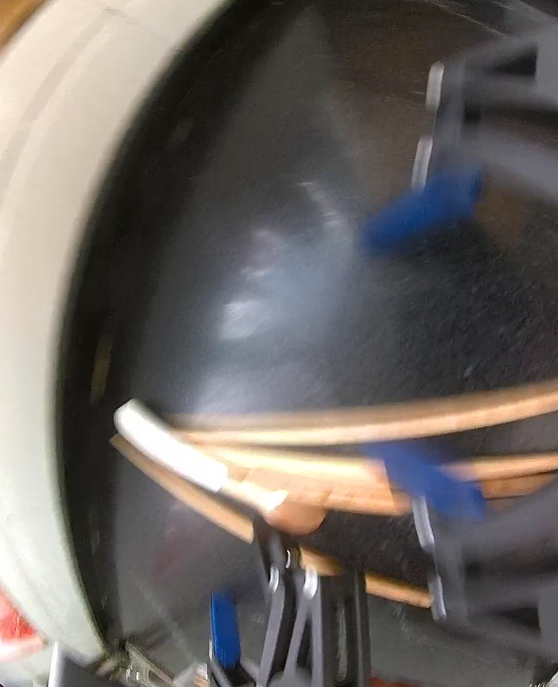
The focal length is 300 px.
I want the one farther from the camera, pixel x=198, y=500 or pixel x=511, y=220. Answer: pixel x=198, y=500
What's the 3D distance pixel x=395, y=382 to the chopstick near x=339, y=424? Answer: ~3.1 cm
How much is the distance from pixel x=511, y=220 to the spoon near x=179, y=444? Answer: ~19.8 cm
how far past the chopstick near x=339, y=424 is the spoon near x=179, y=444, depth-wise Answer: ~3.0 cm
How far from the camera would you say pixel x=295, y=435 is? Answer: ~13.3 cm
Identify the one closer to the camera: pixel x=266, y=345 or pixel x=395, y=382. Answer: pixel x=395, y=382
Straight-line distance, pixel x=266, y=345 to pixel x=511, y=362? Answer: ~11.0 cm
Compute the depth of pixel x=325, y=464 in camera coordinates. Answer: ~12.0 cm
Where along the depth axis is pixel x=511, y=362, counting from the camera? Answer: ~9.0 cm
